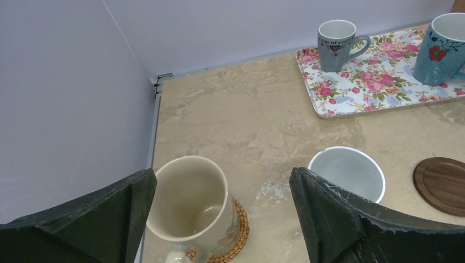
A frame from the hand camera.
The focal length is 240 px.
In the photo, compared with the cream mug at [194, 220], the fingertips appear higher.
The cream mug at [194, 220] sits 231 mm from the gripper's fingertips.
